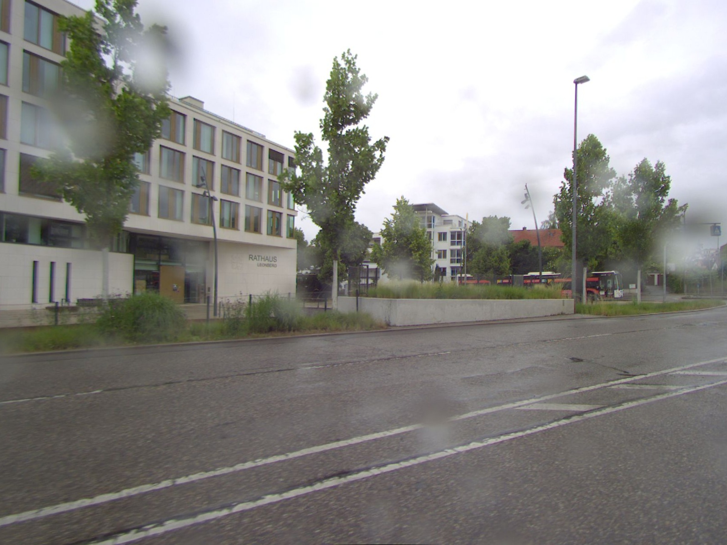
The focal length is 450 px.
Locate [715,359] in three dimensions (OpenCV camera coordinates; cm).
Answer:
(650, 154, 793)

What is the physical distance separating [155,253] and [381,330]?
36.8m

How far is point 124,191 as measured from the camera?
10294 mm

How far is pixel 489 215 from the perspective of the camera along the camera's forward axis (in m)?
63.3

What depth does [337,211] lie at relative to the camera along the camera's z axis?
12.5 m

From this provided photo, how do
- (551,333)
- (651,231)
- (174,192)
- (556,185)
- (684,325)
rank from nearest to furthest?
(551,333), (684,325), (556,185), (651,231), (174,192)

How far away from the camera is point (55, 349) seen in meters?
8.37

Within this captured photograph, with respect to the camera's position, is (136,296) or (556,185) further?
(556,185)

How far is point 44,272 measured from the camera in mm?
32336

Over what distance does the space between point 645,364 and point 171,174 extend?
1587 inches

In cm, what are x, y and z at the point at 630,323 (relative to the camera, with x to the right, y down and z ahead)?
(857, 158, 1394)

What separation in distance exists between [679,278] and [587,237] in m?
47.2

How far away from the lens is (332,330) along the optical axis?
11431 millimetres

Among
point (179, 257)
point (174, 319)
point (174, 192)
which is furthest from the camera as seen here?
point (179, 257)

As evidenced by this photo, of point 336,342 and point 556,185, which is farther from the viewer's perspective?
point 556,185

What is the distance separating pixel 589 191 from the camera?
1967 centimetres

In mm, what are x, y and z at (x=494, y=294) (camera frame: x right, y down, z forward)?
(4625, 736, 15563)

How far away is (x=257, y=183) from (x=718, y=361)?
4621 cm

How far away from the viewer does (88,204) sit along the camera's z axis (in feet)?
31.6

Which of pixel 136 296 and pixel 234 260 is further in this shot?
pixel 234 260

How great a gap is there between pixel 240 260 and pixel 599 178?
3763cm

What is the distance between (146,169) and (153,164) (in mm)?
742

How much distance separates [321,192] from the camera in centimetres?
1280
